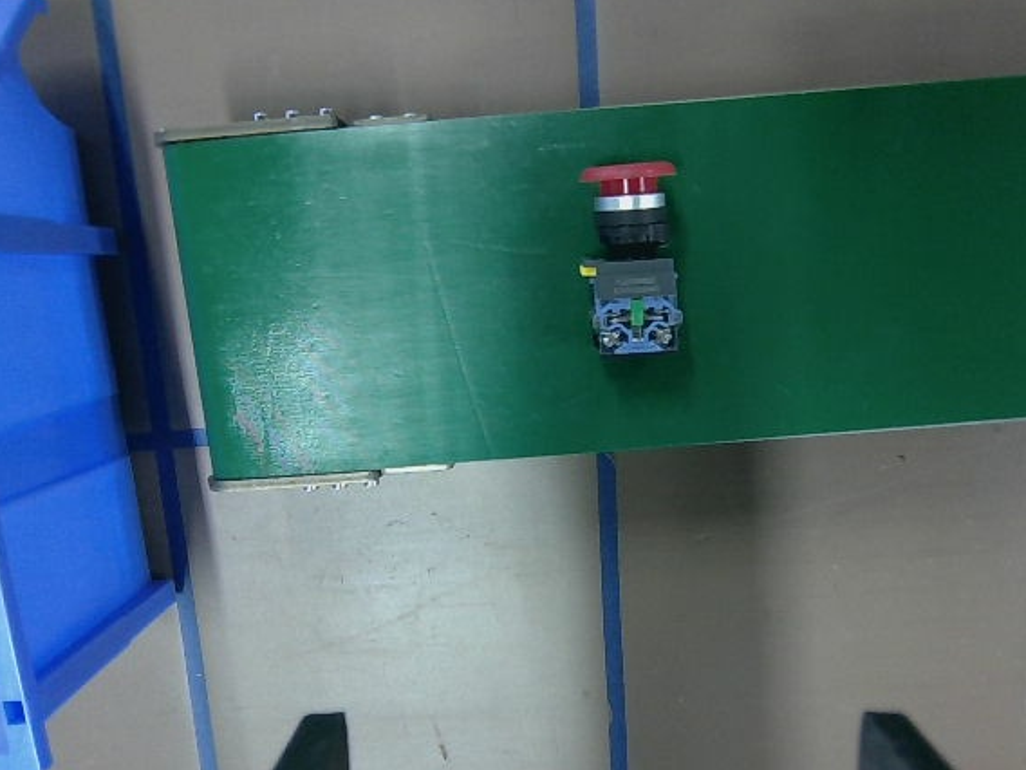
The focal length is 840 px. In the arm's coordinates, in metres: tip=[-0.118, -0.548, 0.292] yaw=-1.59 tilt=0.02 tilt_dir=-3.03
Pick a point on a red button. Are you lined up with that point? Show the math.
Red button: at (633, 262)
Where the gripper would land: (572, 460)
Offset right in the picture ≈ 0.026 m
Offset up in the picture ≈ 0.100 m
Picture right, in the arm's axes = (cos(yaw), sin(yaw)) = (cos(-1.59), sin(-1.59)) = (-0.019, -1.000)
Picture up, in the arm's axes = (-sin(yaw), cos(yaw)) = (1.000, -0.019)
Move = offset right × picture right + offset up × picture up = 0.026 × (-0.019, -1.000) + 0.100 × (1.000, -0.019) = (0.100, -0.028) m
New position = tip + move = (-0.118, -0.548) + (0.100, -0.028) = (-0.018, -0.576) m
Distance to move = √(0.100² + (-0.028)²) = 0.104 m
Lined up (within 0.02 m)? 0.104 ≥ 0.02, so no
